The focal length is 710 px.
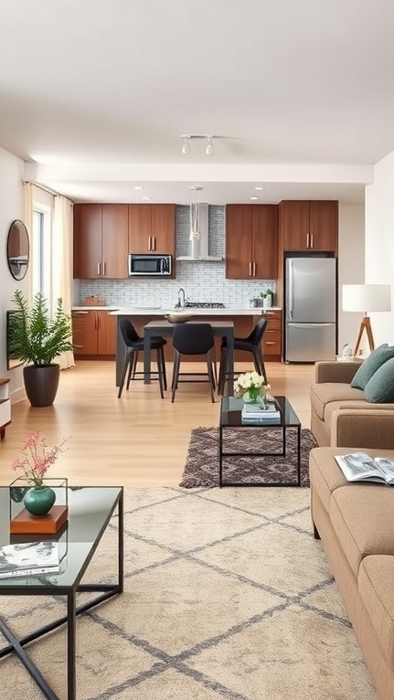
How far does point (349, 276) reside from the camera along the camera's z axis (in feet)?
33.6

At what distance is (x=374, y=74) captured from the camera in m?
4.24

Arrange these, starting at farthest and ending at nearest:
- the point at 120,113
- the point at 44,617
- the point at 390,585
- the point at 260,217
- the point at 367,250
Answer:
the point at 260,217 → the point at 367,250 → the point at 120,113 → the point at 44,617 → the point at 390,585

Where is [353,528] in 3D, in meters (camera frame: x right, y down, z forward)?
(0.51, 0.58, 2.30)

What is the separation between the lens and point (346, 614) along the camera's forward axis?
8.57 feet

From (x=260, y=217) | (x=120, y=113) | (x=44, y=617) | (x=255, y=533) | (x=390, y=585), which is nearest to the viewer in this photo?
(x=390, y=585)

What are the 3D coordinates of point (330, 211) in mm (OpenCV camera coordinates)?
(1921, -1994, 10097)

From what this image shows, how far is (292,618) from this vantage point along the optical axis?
2.58m

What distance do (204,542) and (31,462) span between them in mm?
1368

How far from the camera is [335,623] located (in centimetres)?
254

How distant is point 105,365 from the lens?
413 inches

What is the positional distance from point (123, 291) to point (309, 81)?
724 centimetres

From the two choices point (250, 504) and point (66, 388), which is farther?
point (66, 388)

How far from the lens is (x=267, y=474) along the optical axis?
14.7 ft

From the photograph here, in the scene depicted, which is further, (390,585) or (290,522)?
(290,522)

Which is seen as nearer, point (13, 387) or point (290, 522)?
point (290, 522)

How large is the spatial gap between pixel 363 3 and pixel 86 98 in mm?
2305

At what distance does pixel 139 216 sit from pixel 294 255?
2.48 metres

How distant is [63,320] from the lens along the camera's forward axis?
7235 millimetres

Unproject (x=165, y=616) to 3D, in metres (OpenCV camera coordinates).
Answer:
(-0.11, 0.98, 2.60)

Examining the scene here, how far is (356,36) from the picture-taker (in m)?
3.60

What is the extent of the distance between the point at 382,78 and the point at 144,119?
1.94 metres

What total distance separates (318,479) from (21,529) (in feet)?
4.29
